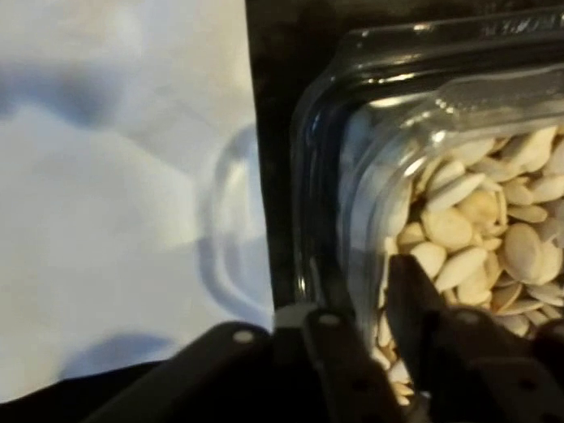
Tell me the distance between the camera and the spot at (292, 143).
[A] 0.11 metres
[B] 0.71 metres
[C] 0.38 metres
[D] 0.20 metres
Answer: [D] 0.20 metres
What's the camera depth reading for the spot at (501, 37)?
[A] 0.72 metres
[B] 0.38 metres
[C] 1.35 metres
[D] 0.20 metres
Answer: [D] 0.20 metres
Work out how far the spot at (424, 294) is from the camera's viewpoint.
[A] 0.09 metres
[B] 0.14 metres
Answer: [B] 0.14 metres
What depth does the camera see the spot at (407, 48) at?
[A] 0.09 metres
[B] 0.04 metres
[C] 0.42 metres
[D] 0.19 metres
Answer: [D] 0.19 metres
I want to know how far the spot at (534, 167) is from the spot at (424, 294).
[A] 0.06 metres
[B] 0.03 metres
Answer: [A] 0.06 metres
From the spot at (407, 48), how far is the spot at (247, 179)?
[A] 0.31 metres
[B] 0.15 metres
[C] 0.66 metres
[D] 0.07 metres
Answer: [D] 0.07 metres
How distant is the spot at (519, 228) from the spot at (292, 143)?
[A] 0.08 metres
[B] 0.04 metres
Answer: [A] 0.08 metres
